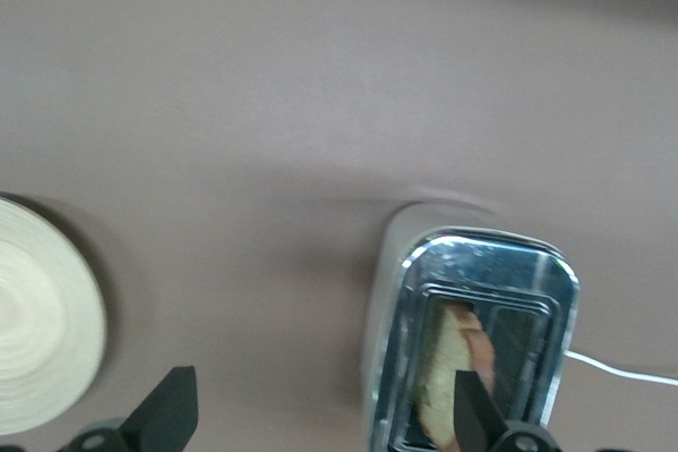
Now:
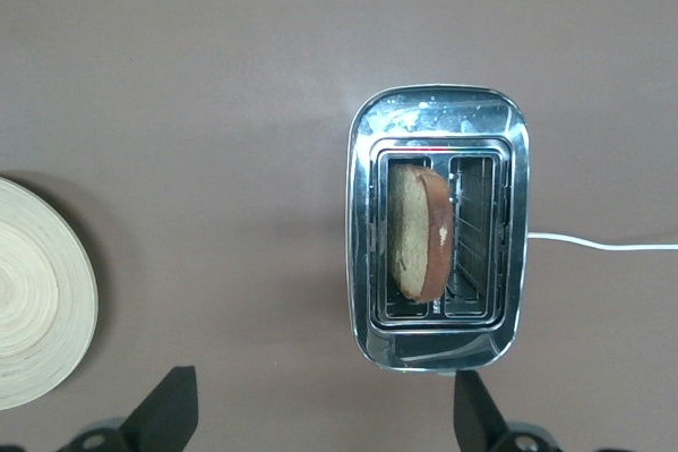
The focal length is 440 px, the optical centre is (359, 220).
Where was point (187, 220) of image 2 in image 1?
[207, 276]
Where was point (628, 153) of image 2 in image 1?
[657, 285]
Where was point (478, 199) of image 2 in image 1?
[514, 343]
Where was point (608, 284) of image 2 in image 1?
[612, 406]
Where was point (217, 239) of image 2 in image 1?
[234, 300]
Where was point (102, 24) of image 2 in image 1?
[154, 69]
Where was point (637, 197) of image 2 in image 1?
[657, 328]
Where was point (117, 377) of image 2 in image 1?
[108, 416]
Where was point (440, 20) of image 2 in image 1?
[497, 125]
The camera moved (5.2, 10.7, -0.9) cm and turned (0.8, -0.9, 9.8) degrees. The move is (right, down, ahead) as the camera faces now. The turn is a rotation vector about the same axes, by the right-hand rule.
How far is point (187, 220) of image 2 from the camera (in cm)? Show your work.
In image 1: (207, 276)
Lens distortion: small
Without the rotation = (207, 276) rotated by (-0.8, 0.9, -9.8) degrees = (227, 306)
Parallax in y = 306 - 220 = 86 px
Pixels from centre = 306 - 220 = 86 px
Depth = (focal length × move down - pixels from centre × move ahead) / parallax = (440 × 10.7 - 86 × (-0.9)) / 86 = (4708 - (-77.4)) / 86 = 4785.4 / 86 = 55.6 cm
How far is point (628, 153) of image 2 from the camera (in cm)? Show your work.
In image 1: (657, 285)
Lens distortion: small
Without the rotation = (657, 285) rotated by (-0.8, 0.9, -9.8) degrees = (675, 239)
Parallax in y = 239 - 153 = 86 px
Pixels from centre = 239 - 220 = 19 px
Depth = (focal length × move down - pixels from centre × move ahead) / parallax = (440 × 10.7 - 19 × (-0.9)) / 86 = (4708 - (-17.1)) / 86 = 4725.1 / 86 = 54.9 cm
